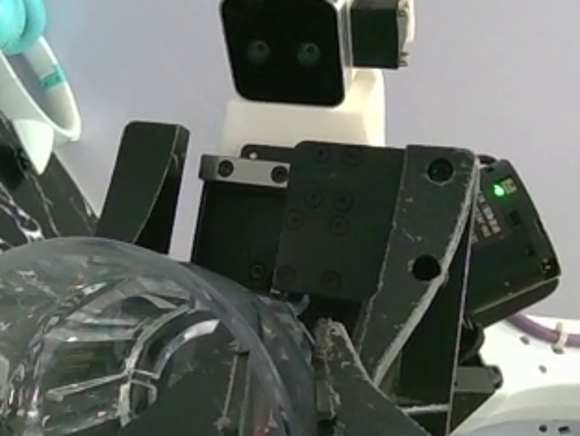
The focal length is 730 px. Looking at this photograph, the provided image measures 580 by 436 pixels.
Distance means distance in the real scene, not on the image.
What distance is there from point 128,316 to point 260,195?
0.112 m

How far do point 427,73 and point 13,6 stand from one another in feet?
1.297

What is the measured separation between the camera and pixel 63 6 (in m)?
0.764

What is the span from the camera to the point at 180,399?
97 mm

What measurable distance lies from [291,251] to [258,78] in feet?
0.210

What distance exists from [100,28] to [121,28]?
22 mm

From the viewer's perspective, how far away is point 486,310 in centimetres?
31.7

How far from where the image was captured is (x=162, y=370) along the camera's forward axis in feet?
0.492

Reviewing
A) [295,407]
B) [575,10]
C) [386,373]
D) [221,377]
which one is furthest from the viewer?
[575,10]

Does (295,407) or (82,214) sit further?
(82,214)

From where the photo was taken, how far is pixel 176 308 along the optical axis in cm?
14.7

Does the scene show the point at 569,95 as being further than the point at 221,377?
Yes

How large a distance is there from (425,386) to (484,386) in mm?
160

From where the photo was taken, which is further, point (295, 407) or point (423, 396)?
point (423, 396)

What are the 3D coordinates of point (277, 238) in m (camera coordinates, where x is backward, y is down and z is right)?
(-0.253, 0.007, -0.005)

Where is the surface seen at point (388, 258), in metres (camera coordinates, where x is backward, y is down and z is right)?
(-0.199, 0.011, 0.027)

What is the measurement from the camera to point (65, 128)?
75.1 cm

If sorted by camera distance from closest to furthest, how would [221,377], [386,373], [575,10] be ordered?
1. [221,377]
2. [386,373]
3. [575,10]

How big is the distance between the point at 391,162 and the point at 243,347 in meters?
0.115

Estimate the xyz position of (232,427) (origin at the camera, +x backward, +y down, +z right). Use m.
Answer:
(-0.093, 0.027, -0.007)

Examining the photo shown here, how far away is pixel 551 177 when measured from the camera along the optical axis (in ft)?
2.446

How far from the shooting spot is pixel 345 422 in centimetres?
8.8

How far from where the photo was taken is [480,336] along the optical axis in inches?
13.21
